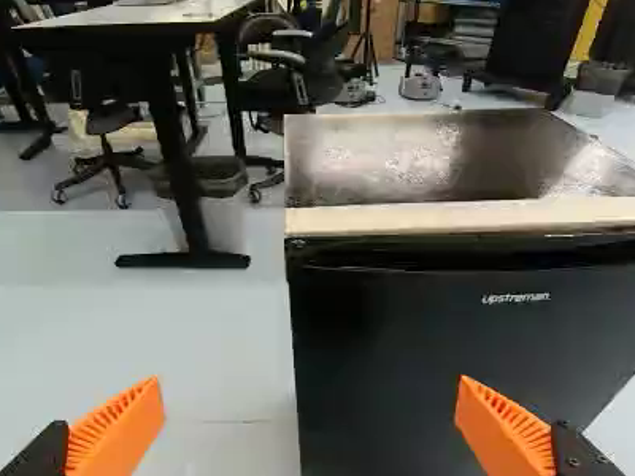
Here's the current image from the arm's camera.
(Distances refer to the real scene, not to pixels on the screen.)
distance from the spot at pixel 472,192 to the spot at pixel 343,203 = 15.2 centimeters
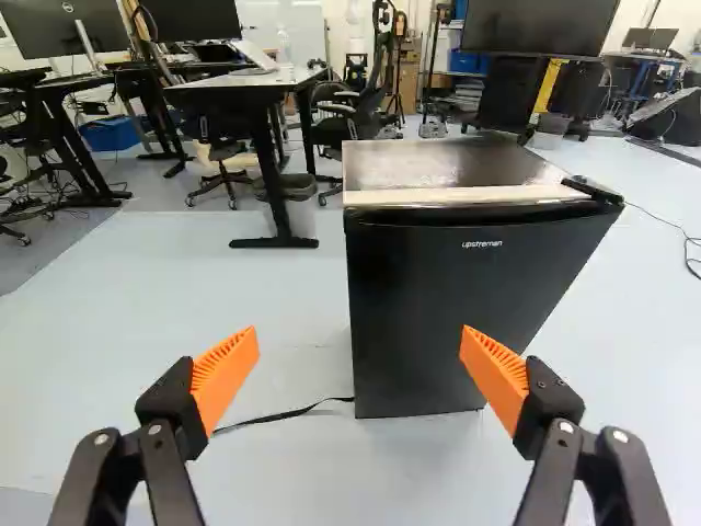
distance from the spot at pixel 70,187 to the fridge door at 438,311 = 358.0 centimeters
